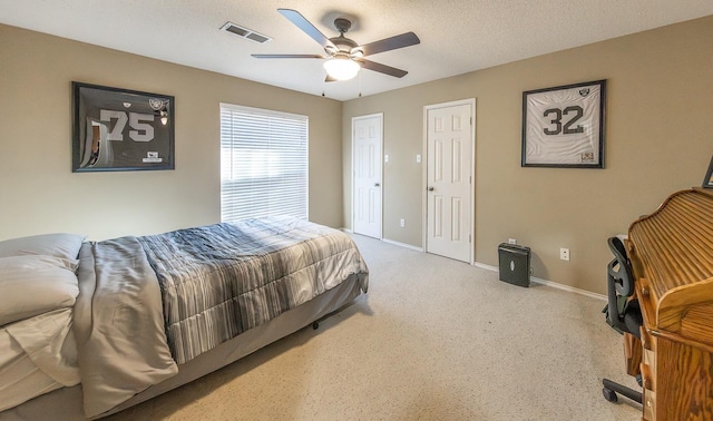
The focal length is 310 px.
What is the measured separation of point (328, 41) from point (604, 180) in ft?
9.48

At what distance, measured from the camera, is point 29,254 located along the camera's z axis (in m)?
1.73

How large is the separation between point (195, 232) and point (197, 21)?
1.85 metres

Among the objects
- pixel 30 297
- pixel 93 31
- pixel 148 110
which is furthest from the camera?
pixel 148 110

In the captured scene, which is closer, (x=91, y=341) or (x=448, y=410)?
(x=91, y=341)

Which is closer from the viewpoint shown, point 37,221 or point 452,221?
point 37,221

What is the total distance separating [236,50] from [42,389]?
10.3 feet

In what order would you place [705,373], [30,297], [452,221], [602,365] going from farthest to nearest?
[452,221], [602,365], [30,297], [705,373]

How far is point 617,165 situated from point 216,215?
458 cm

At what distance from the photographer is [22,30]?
9.05 feet

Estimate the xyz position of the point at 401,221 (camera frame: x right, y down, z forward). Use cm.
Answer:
(72, 17, 497)

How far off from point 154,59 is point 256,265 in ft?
9.76

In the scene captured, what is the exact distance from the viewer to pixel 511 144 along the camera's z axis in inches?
143

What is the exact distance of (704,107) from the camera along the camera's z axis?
8.29 ft

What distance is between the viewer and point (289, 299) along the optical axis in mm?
2205

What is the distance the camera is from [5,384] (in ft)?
4.16

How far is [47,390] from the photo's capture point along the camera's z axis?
1371mm

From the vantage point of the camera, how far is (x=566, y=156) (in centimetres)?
322

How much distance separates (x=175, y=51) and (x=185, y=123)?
0.81m

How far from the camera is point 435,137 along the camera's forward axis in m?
4.41

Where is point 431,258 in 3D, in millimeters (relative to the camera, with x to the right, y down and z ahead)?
(1056, 681, 4359)

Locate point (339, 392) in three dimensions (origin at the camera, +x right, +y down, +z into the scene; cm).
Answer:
(-10, 108, 184)

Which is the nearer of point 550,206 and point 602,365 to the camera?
point 602,365
